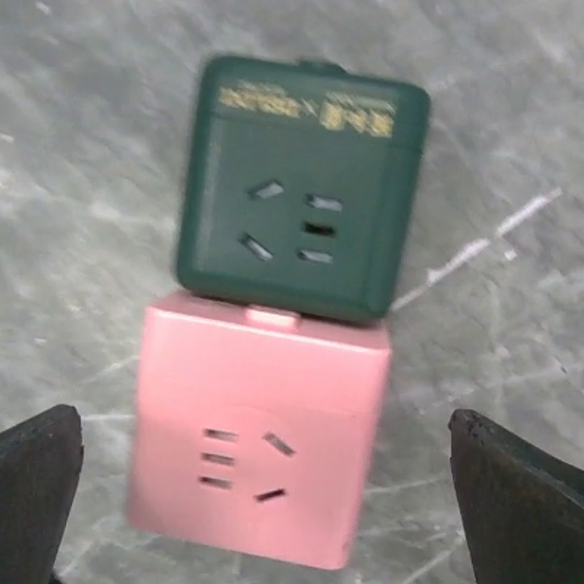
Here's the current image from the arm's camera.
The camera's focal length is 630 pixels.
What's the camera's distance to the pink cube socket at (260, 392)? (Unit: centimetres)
14.7 centimetres

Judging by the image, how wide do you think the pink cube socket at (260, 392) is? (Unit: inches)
2.2 inches

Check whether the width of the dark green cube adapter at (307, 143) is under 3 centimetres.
no

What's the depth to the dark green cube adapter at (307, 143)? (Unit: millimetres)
145 millimetres

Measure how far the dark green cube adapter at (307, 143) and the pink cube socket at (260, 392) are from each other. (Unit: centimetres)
5.9 centimetres

